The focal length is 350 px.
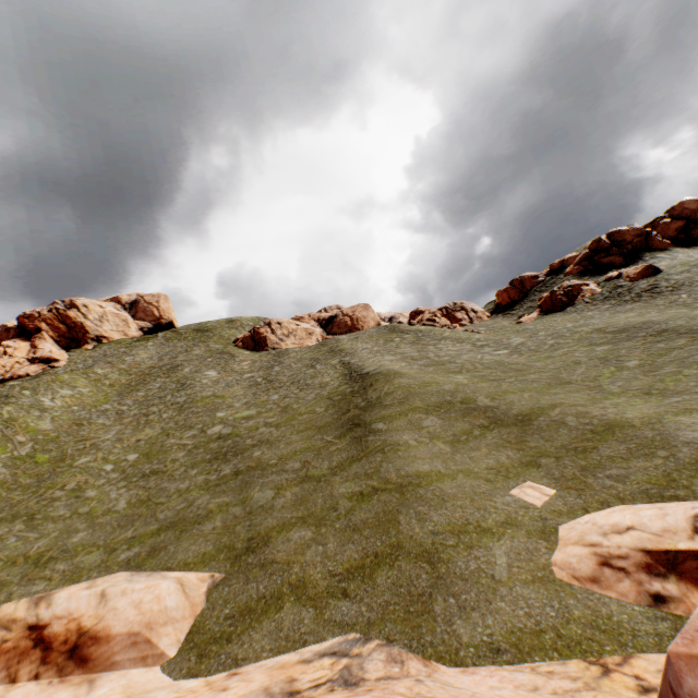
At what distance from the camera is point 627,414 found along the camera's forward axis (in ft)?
44.6

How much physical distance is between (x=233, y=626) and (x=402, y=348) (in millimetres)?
30831

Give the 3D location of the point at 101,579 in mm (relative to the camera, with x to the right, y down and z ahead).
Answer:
(-7139, 6666, 10086)

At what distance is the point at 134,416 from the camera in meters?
32.7

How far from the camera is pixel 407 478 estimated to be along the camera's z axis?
12695mm

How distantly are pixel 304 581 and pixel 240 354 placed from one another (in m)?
46.8

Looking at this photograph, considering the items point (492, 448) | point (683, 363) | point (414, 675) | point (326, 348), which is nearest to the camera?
point (414, 675)

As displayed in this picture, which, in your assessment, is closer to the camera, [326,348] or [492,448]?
[492,448]

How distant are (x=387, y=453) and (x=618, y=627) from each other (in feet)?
29.9

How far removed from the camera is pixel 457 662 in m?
6.46

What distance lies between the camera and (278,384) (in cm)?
3575

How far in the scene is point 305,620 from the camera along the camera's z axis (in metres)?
8.35

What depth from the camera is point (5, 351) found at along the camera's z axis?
58.5 m

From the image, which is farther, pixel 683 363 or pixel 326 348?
pixel 326 348

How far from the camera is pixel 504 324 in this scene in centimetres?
4644

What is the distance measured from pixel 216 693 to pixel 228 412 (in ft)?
80.9

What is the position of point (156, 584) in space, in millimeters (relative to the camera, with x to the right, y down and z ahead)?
(-5253, 6413, 9523)

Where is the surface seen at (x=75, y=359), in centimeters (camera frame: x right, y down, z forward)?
(-4623, 175, 5906)

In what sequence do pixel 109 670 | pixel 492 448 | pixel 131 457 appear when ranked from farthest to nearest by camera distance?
pixel 131 457 > pixel 492 448 > pixel 109 670

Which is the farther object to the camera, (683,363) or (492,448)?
(683,363)

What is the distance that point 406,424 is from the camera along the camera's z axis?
58.5ft

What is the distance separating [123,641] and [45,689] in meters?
1.48

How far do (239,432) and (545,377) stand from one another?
2040 cm
